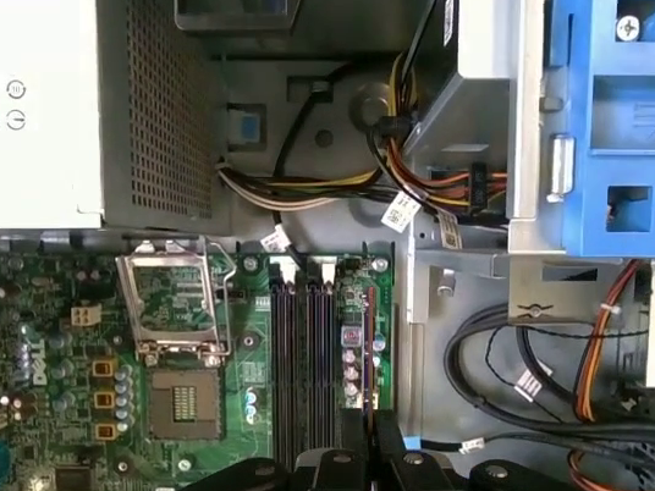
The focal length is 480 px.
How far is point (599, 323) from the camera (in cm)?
22.4
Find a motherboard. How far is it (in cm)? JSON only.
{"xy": [53, 385], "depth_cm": 27.5}
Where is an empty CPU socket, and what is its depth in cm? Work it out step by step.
Location: (186, 404)
Edges: (149, 404), (219, 404)
Size in the image = 219 - 149 = 70 px
Real size: about 4.0 cm
Depth = focal length * real size / size in the image = 480 * 4.0 / 70 = 27.4 cm
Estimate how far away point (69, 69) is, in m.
0.122
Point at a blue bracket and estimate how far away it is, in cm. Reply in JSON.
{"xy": [632, 115], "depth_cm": 11.6}
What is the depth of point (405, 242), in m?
0.276
